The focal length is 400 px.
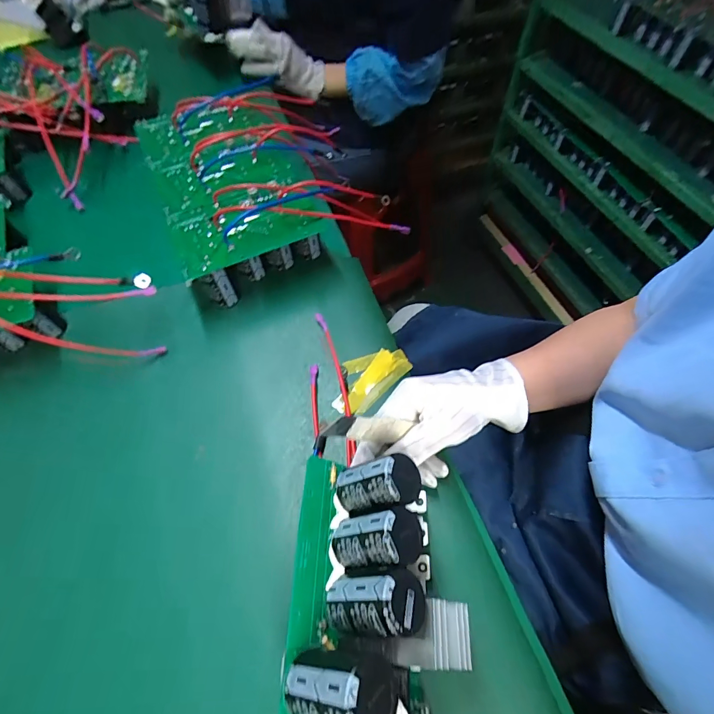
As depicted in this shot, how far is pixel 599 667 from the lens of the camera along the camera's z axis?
13.30 inches

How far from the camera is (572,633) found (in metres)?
0.353

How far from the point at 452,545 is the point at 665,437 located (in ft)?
0.581

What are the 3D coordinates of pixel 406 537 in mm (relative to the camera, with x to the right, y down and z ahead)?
(31, 111, 233)

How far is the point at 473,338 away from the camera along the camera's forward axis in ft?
1.691

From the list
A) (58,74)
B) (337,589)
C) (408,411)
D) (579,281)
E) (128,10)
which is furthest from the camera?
(579,281)

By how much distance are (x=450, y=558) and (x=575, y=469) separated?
161 mm

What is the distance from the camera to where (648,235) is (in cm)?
84.3

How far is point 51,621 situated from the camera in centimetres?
29.3

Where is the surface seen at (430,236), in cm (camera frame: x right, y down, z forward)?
(28.0, -44.3, 150.6)

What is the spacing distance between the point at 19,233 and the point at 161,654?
50.1cm

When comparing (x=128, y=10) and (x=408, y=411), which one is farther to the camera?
(x=128, y=10)

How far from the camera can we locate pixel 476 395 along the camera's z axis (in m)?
0.309

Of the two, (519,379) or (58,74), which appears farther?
(58,74)

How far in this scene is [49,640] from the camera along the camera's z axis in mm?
287

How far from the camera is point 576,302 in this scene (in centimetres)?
112.7

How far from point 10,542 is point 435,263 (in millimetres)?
1531

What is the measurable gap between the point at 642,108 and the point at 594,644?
1.015 meters

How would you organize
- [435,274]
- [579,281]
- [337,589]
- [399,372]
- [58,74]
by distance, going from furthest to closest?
[435,274], [579,281], [58,74], [399,372], [337,589]

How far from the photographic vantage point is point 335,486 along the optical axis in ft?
0.911

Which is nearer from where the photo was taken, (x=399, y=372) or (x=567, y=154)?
(x=399, y=372)

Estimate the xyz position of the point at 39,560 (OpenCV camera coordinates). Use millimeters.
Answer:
(-248, 161, 308)

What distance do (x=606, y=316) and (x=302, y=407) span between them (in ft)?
1.029
